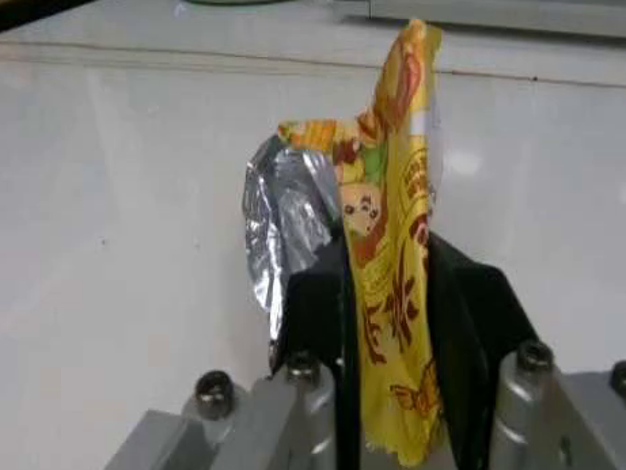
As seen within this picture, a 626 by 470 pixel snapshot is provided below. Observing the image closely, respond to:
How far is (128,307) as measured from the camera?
0.493ft

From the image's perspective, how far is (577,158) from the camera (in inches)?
7.34

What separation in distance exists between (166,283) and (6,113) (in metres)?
0.202

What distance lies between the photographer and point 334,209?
0.488 feet

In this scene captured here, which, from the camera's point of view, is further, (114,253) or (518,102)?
(518,102)

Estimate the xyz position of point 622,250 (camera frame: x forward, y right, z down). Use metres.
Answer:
(0.144, 0.107, 0.004)

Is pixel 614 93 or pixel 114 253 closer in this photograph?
pixel 114 253

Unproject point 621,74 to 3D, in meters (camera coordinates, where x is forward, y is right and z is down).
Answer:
(0.242, 0.177, -0.069)

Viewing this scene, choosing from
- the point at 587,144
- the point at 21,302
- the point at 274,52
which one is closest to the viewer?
the point at 21,302

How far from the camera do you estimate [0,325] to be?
0.494 ft

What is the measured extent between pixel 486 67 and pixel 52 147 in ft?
0.821

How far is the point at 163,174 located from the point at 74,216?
4.0 cm

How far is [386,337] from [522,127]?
0.132 meters

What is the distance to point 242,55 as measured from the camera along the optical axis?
323 millimetres

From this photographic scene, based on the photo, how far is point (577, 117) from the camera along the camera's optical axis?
8.38 inches

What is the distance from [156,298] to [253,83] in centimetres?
15.7

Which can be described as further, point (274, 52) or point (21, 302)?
point (274, 52)

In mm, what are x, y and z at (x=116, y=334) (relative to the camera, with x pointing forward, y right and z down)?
(142, -62, 24)

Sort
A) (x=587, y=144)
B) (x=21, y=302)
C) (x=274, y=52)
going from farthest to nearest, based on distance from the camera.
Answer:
(x=274, y=52) → (x=587, y=144) → (x=21, y=302)

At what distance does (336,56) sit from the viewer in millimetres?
303

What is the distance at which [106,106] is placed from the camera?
278 millimetres

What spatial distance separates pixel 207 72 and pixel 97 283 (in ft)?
0.567

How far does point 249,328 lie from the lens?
0.138m
